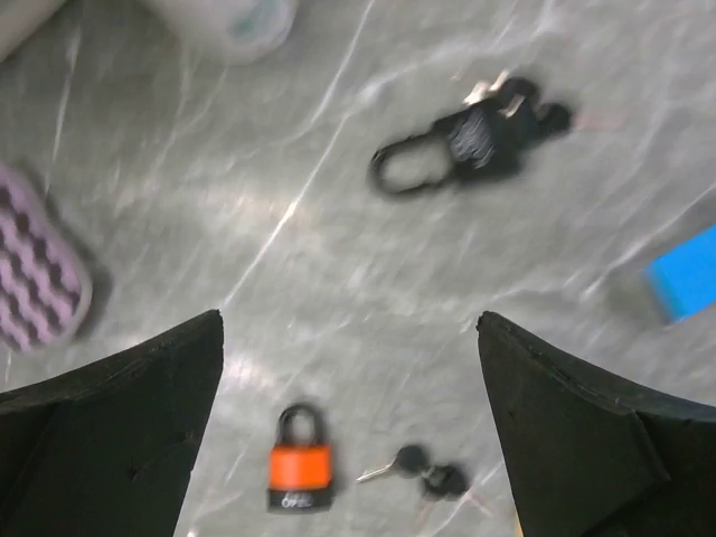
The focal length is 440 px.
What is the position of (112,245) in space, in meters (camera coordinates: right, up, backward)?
(-0.195, 0.016, -0.336)

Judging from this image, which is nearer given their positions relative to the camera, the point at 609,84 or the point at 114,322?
the point at 609,84

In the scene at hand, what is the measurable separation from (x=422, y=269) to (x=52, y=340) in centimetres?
27.6

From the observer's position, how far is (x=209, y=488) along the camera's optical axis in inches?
13.11

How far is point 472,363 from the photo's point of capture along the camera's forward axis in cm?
32.1

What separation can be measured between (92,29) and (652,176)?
435mm

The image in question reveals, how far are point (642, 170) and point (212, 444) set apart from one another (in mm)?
377

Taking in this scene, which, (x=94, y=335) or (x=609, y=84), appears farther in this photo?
(x=94, y=335)

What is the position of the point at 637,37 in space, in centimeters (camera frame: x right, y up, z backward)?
(19.5, 16.5, -31.3)

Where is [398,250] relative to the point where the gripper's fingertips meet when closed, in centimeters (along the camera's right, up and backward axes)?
(2.9, 3.0, -17.5)

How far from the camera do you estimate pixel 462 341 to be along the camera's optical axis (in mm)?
322

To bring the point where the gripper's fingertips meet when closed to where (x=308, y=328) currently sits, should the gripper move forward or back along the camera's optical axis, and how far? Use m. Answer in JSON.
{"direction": "forward", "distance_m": 0.179}

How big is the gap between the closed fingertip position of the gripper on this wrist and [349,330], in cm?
18.0

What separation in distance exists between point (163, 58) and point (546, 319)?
13.67 inches

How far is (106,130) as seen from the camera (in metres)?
0.336

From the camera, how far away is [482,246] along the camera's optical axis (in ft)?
1.051

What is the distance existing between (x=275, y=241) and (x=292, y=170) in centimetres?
5.4

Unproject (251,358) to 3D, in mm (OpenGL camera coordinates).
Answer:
(-87, -70, -330)

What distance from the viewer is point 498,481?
321mm

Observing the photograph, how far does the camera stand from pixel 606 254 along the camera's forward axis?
31.6cm

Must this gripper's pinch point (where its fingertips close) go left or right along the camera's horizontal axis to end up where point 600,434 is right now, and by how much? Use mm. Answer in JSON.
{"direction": "right", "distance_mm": 43}

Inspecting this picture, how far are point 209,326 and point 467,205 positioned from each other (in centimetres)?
23.2

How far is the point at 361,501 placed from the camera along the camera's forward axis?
32.6 centimetres

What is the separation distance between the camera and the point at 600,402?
7.4 cm
